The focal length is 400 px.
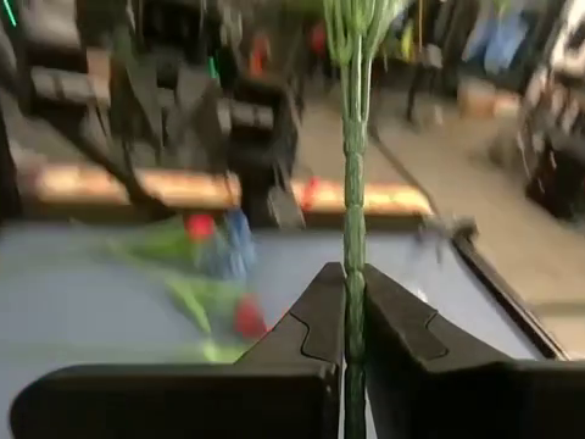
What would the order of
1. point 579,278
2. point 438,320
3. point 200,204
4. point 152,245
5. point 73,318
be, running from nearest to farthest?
1. point 438,320
2. point 73,318
3. point 152,245
4. point 200,204
5. point 579,278

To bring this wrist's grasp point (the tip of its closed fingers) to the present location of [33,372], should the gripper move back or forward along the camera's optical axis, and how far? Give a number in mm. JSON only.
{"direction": "forward", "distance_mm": 297}

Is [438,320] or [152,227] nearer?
[438,320]

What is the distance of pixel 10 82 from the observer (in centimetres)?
51.3

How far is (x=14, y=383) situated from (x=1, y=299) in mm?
133

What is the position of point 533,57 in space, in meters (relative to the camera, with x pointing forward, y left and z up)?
(4.252, -2.728, 1.830)

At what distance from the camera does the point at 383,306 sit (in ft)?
0.255

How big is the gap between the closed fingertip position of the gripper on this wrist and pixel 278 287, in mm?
465

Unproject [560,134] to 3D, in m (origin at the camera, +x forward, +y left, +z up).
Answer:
(3.167, -2.262, 0.716)

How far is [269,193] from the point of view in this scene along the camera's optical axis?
649 mm

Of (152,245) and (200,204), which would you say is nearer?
(152,245)

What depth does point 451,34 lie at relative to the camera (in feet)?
14.436

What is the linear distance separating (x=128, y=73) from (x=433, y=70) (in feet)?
16.266

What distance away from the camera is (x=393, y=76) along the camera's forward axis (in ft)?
14.995

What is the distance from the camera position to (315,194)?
81.0 cm

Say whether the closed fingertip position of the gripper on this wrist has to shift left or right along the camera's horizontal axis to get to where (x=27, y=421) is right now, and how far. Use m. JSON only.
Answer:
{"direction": "left", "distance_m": 0.041}

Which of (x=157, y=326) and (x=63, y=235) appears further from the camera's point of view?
(x=63, y=235)

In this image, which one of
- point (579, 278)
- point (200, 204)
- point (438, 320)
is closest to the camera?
point (438, 320)

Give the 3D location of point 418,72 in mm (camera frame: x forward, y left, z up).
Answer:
(4581, -1503, 1747)

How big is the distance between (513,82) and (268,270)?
16.256ft

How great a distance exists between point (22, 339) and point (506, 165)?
422.5 cm

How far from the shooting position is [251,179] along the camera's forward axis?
0.638 m

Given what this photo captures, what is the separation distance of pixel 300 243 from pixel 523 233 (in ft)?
8.432

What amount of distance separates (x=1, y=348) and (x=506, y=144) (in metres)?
4.554

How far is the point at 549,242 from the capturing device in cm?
261.9

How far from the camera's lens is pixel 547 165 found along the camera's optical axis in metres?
3.033

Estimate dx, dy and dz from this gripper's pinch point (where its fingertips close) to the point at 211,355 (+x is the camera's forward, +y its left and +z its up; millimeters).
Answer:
(332, 106, -131)
